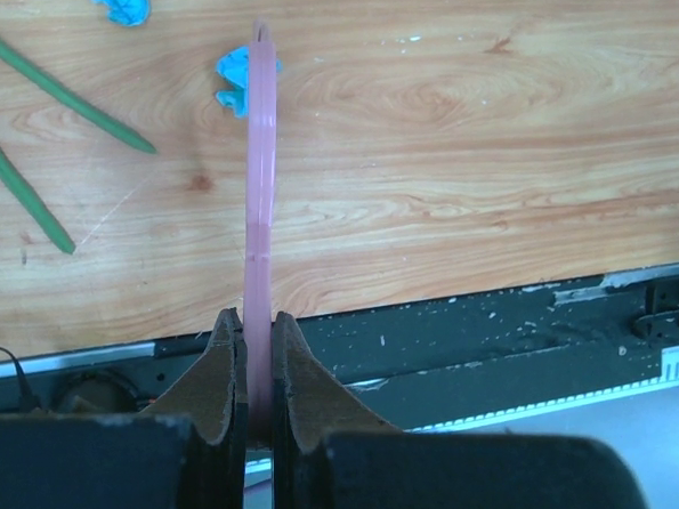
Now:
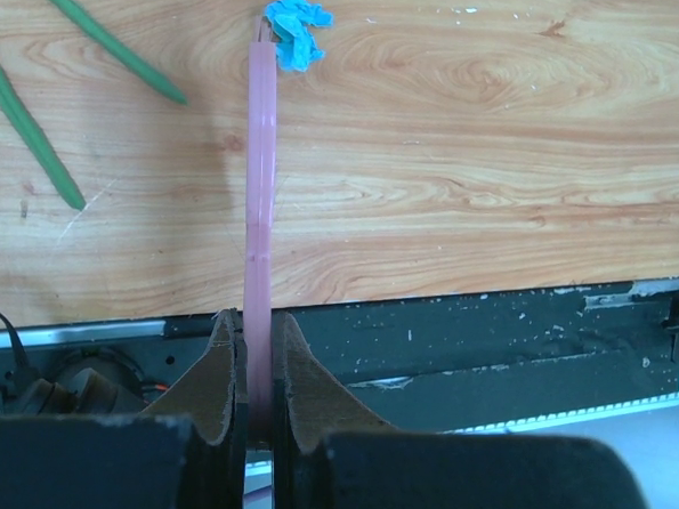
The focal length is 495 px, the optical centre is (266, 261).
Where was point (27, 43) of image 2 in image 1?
[14, 116]
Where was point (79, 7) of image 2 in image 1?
[54, 81]
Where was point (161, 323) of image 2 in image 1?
[151, 345]
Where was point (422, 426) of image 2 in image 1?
[402, 422]
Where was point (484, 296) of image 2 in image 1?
[452, 299]
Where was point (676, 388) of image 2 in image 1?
[657, 373]
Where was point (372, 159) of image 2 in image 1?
[332, 184]
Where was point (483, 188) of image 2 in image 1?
[443, 201]
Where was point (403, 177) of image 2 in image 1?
[363, 197]
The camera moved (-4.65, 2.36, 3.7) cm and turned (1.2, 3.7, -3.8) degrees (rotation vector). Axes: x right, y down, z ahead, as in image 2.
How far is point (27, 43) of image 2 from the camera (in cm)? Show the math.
In image 1: (14, 116)
Lens distortion: small
Corrected for the turn = (14, 116) rotated by (-1.2, -3.7, 3.8) degrees = (-16, 104)
Disparity in y = 104 − 43 = 61 px
Pixels from centre = 104 − 261 = -157 px
Depth = (focal length × move down − pixels from centre × move ahead) ÷ disparity = (495 × 2.36 − (-157) × 3.7) ÷ 61 = (1168.2 − (-580.9)) ÷ 61 = 1749.1 ÷ 61 = 28.7 cm
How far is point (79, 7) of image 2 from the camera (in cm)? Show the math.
In image 1: (54, 81)
Lens distortion: small
Corrected for the turn = (54, 81) rotated by (-1.2, -3.7, 3.8) degrees = (29, 73)
Disparity in y = 73 − 7 = 66 px
Pixels from centre = 73 − 261 = -188 px
Depth = (focal length × move down − pixels from centre × move ahead) ÷ disparity = (495 × 2.36 − (-188) × 3.7) ÷ 66 = (1168.2 − (-695.6)) ÷ 66 = 1863.8 ÷ 66 = 28.2 cm
